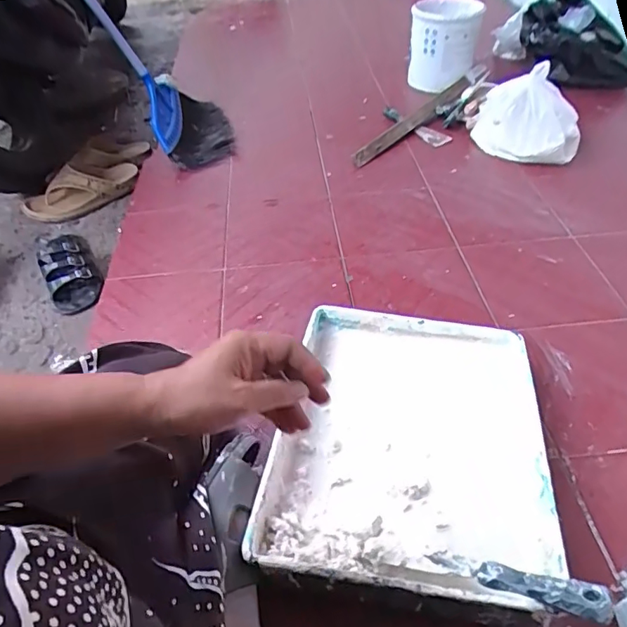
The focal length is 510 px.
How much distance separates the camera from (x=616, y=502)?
0.554m

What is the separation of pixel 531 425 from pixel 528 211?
498mm

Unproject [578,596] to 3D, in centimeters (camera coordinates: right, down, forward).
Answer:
(20.4, 21.9, 39.1)

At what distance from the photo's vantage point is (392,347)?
0.686 metres

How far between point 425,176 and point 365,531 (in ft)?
2.569

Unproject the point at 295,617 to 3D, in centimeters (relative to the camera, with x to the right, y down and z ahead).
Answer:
(-1.7, 28.6, 47.7)

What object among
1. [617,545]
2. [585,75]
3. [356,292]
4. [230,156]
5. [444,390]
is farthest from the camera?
[585,75]

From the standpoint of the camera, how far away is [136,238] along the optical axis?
0.887m

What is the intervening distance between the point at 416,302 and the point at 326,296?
14.1 cm

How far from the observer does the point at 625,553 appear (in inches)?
20.34

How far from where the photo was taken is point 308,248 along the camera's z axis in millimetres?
865

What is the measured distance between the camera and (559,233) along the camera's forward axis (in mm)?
882

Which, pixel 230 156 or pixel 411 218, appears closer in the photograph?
pixel 411 218

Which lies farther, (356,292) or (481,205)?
(481,205)

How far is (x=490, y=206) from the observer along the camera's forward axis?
93.7cm

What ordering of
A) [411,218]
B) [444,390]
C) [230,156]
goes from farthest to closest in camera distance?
[230,156]
[411,218]
[444,390]

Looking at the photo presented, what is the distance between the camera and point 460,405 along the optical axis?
608 millimetres

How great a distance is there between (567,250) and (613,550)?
0.488m

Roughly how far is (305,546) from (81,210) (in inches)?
32.79

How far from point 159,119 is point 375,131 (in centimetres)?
55.2

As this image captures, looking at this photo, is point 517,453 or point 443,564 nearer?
point 443,564

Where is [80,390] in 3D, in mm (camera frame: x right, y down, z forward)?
(-161, 53, 349)

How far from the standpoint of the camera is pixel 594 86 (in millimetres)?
1269
